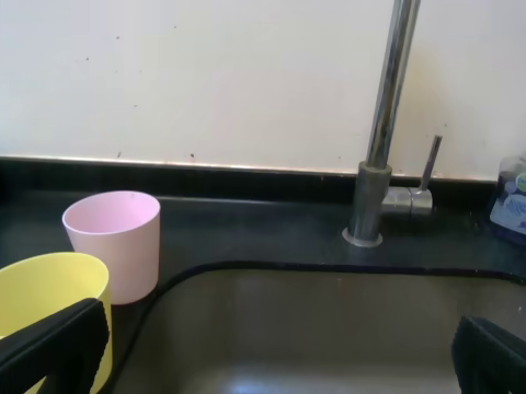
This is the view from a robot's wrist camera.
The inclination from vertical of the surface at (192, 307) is 3°.
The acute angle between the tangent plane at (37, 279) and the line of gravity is 15°.
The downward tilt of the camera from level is 27°.
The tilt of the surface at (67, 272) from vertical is 14°.
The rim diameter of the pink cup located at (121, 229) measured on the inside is 6.5cm.
